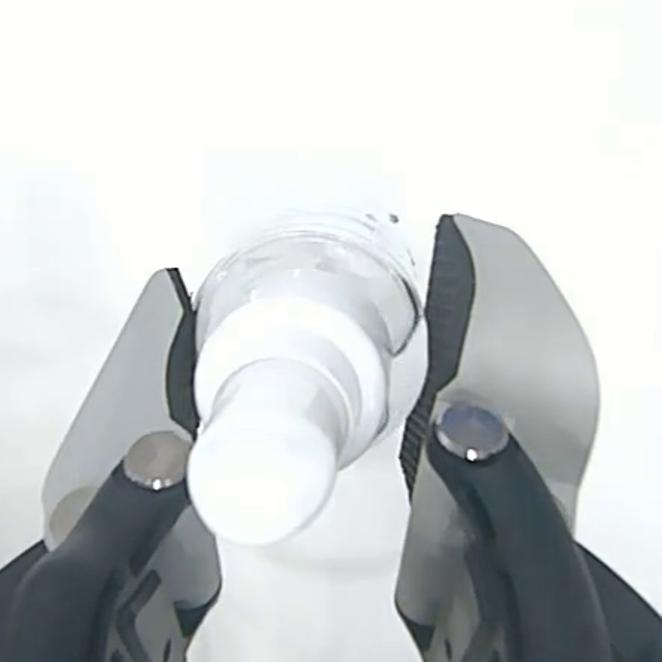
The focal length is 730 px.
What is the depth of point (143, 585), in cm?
7.8
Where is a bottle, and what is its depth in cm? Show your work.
Location: (308, 317)
Edge pixels: (196, 375), (389, 386)
Span in the image = √((389 − 196)² + (386 − 375)²) = 193 px
Real span ≈ 2.5 cm
Depth = focal length × real span ÷ span in the image = 730 × 2.5 ÷ 193 = 9.5 cm
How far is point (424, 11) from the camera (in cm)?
24.9
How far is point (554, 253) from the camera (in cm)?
23.8
